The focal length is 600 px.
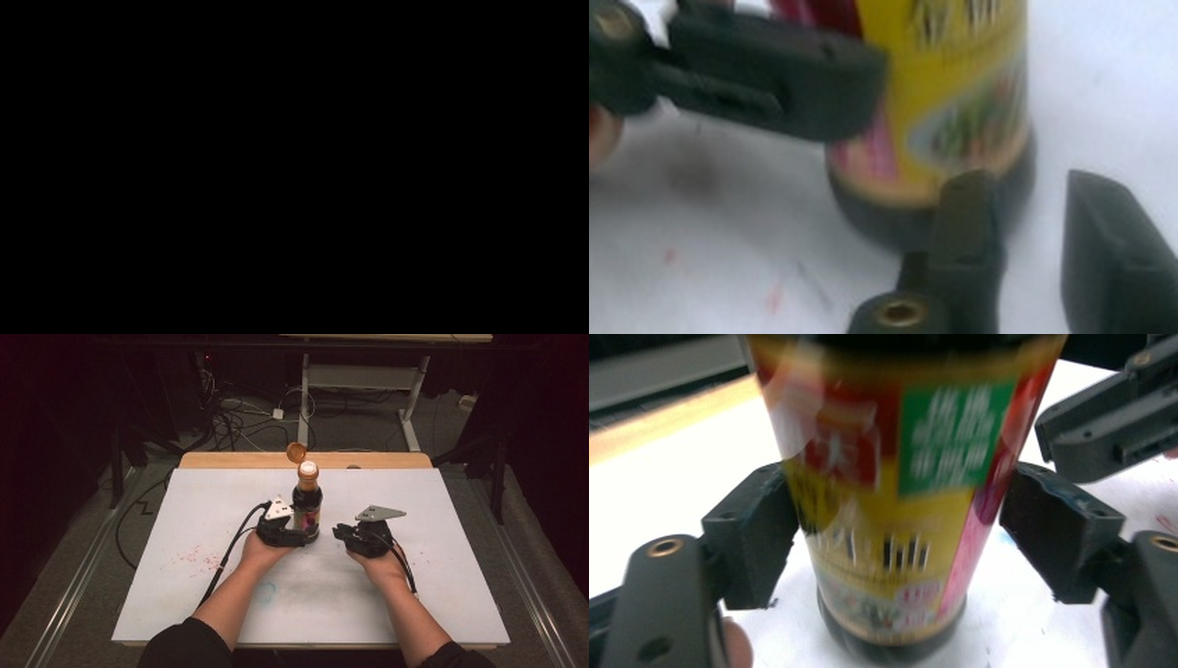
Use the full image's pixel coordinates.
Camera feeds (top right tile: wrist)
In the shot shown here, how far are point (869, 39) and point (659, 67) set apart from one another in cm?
3.9

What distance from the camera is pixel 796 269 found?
196 mm

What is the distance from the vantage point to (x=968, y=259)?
2.98 inches

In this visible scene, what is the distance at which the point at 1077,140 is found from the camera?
8.33 inches

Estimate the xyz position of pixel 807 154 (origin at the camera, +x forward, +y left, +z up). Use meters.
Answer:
(0.232, 0.028, 0.004)

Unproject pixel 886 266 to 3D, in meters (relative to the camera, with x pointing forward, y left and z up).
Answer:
(0.190, -0.001, -0.032)

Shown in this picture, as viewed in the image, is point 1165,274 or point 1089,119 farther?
point 1089,119

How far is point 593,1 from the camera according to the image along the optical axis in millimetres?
122

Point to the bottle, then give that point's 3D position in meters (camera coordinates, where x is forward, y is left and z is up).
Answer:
(935,28), at (0.124, -0.011, 0.028)

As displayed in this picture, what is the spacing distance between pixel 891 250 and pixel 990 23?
0.256 feet

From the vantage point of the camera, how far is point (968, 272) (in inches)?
2.89

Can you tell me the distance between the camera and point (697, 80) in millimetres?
111

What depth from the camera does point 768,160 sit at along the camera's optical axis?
233mm

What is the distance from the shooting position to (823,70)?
0.115m

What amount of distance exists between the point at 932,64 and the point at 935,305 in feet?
0.234

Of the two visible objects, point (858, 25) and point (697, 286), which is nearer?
point (858, 25)

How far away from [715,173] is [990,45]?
13.5cm

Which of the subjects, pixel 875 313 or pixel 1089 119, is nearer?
pixel 875 313
